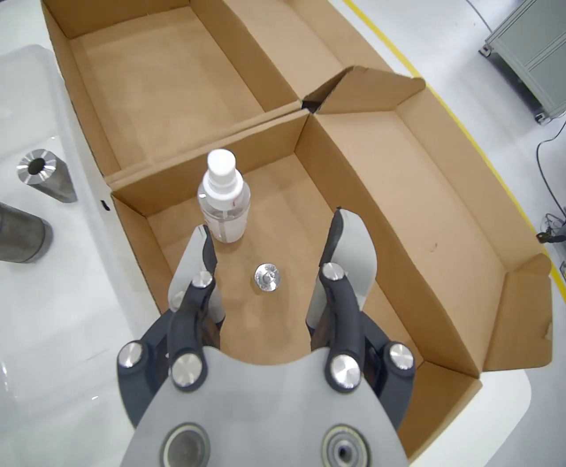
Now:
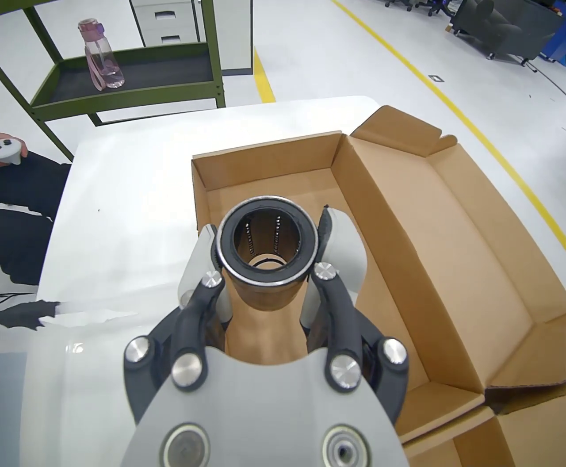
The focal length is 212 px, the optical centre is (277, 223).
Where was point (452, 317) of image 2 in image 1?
[272, 61]
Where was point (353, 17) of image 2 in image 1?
out of view
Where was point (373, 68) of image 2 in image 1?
out of view
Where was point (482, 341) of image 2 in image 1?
[301, 78]
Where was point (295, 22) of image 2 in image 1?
out of view
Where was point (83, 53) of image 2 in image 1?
out of view
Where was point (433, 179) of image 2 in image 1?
[285, 9]
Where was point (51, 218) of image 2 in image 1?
out of view
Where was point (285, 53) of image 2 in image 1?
out of view
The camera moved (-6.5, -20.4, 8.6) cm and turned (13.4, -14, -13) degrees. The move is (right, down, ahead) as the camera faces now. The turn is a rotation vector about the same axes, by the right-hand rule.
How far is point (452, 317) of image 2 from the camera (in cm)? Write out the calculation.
Same point in image 1: (272, 61)
Lens distortion: too large to triangulate
Depth by eye ≈ 17.9 cm
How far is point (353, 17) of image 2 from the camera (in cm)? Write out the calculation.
Same point in image 1: out of view, so can't triangulate
Depth by eye ≈ 211.9 cm
